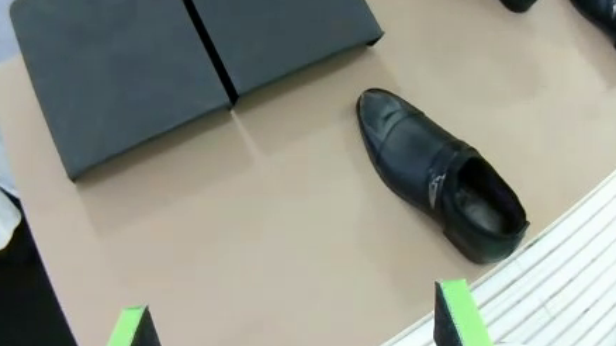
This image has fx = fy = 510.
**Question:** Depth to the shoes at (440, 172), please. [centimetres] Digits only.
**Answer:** 56.2

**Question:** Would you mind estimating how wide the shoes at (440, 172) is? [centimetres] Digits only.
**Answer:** 10.0

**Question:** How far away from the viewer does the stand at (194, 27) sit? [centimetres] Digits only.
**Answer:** 63.5

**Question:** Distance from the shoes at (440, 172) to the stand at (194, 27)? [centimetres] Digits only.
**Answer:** 35.4

